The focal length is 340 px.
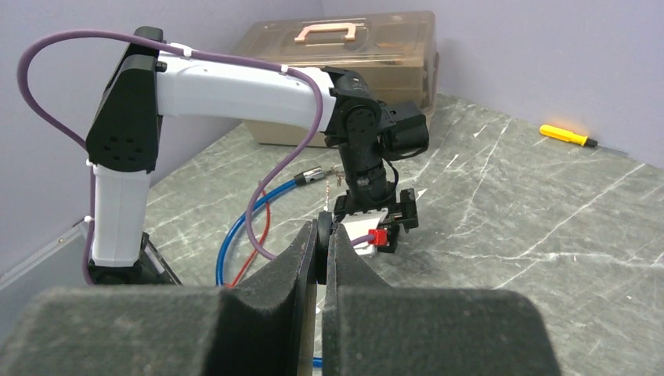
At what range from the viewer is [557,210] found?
0.573 metres

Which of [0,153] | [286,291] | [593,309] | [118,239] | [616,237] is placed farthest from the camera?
[0,153]

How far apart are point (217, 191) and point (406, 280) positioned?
1.460 ft

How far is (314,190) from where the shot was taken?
2.278 ft

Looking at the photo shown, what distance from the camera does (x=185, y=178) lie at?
78.6cm

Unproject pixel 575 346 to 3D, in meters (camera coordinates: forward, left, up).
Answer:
(0.442, -0.313, -0.210)

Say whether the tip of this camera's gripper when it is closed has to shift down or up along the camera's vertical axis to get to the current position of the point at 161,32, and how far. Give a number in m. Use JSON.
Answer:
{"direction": "up", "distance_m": 0.177}

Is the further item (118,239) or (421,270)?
(421,270)

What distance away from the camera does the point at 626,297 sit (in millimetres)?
469

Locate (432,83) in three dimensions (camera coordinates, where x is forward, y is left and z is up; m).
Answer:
(0.628, -0.175, 0.191)

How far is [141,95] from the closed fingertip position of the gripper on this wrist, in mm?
254

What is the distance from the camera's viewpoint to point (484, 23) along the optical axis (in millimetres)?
654

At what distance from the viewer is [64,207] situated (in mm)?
707

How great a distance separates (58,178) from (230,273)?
0.413 m

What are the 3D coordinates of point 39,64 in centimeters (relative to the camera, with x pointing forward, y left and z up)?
(57.7, 51.2, 20.9)

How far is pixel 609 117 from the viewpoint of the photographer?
1.968ft

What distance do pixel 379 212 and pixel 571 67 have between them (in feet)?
1.469

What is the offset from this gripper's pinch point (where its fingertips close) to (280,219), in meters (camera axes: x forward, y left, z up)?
(0.511, 0.106, -0.046)

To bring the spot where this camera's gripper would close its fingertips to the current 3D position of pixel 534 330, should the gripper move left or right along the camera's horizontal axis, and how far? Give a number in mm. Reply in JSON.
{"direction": "right", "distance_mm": 24}

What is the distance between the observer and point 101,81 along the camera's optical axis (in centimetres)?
64.9

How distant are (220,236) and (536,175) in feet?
2.001

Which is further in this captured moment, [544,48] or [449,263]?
[544,48]

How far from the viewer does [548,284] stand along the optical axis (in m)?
0.497

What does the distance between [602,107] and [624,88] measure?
47 mm

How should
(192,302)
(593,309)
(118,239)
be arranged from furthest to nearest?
(593,309) → (118,239) → (192,302)

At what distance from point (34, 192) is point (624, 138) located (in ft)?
3.650

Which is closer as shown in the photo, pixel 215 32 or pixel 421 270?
pixel 421 270
